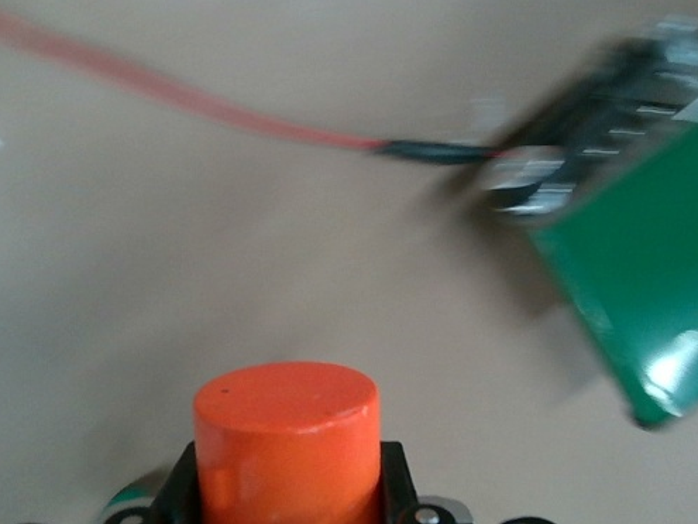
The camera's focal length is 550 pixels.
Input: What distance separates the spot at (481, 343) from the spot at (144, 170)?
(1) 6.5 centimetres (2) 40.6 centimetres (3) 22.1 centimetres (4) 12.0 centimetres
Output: 3
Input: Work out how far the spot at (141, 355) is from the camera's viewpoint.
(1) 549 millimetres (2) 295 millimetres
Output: 2
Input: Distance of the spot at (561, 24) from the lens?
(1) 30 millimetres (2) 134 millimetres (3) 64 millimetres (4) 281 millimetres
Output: 4
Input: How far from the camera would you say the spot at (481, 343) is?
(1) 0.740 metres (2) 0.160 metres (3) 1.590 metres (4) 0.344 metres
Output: 4
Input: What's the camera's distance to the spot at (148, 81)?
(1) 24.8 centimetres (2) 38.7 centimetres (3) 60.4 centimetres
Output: 1
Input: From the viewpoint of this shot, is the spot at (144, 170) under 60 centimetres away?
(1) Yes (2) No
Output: 1
